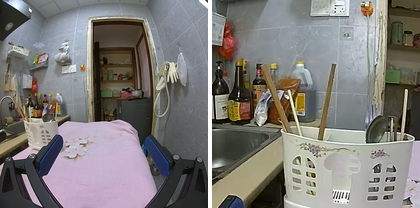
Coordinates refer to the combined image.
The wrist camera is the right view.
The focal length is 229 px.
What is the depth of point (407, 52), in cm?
212.4
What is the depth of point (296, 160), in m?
0.309
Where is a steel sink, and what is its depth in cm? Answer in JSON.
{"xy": [214, 144], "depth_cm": 79.4}
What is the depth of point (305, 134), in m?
0.355
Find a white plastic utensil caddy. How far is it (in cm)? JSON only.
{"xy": [347, 177], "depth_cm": 29.5}
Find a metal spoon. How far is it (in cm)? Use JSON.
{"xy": [375, 129], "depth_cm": 31.7}
